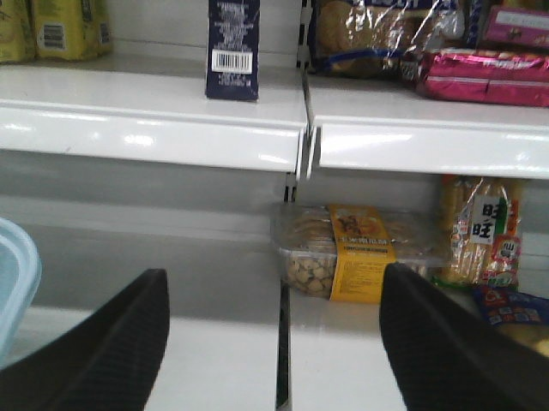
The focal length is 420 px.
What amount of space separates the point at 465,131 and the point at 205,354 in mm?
370

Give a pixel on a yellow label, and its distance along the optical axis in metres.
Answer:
[352, 253], 0.534 metres

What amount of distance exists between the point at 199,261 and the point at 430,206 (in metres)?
0.373

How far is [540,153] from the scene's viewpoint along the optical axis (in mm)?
275

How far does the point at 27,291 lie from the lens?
1.102 ft

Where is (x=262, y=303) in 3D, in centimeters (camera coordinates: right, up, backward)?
(-1.5, -15.5, -57.8)

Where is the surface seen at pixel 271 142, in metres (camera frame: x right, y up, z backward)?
(-0.002, 0.032, -0.286)

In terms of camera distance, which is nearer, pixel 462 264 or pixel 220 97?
pixel 220 97

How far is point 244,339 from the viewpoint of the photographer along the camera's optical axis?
20.24 inches

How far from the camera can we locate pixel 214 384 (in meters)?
0.451

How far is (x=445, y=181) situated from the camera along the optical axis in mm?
631

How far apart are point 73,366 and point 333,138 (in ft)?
0.746

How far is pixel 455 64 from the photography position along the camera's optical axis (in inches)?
13.67

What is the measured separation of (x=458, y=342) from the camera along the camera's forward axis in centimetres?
7.8

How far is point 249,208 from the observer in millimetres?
695

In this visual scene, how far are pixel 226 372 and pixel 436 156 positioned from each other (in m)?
0.333

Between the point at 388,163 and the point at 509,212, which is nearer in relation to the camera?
the point at 388,163

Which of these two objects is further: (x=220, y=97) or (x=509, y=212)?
(x=509, y=212)
